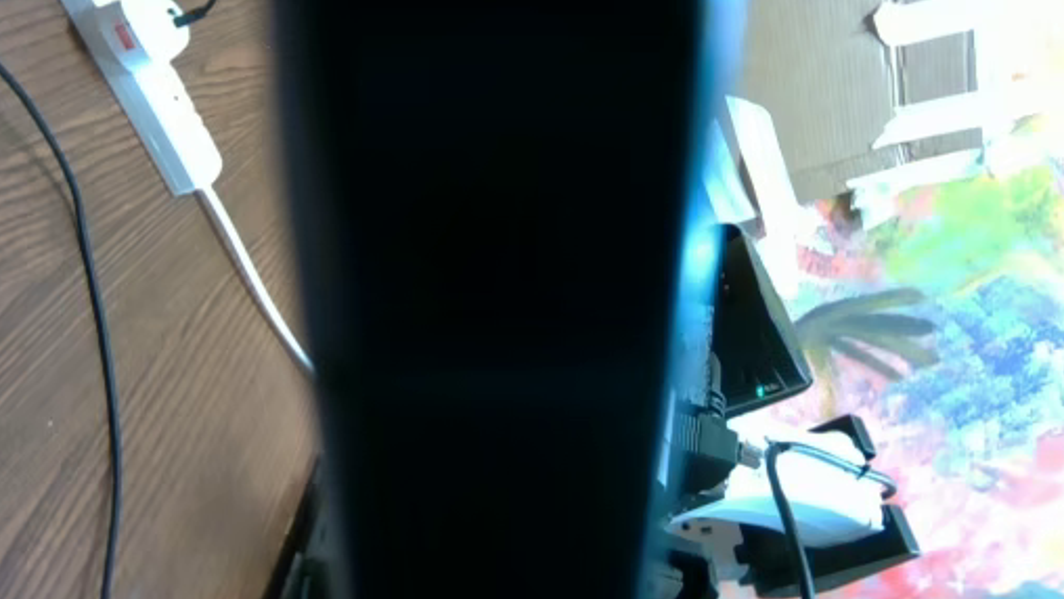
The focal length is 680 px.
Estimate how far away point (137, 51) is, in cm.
48.1
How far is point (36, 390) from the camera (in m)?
0.379
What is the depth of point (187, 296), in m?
0.530
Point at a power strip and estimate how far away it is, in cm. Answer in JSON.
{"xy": [122, 15], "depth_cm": 47.2}
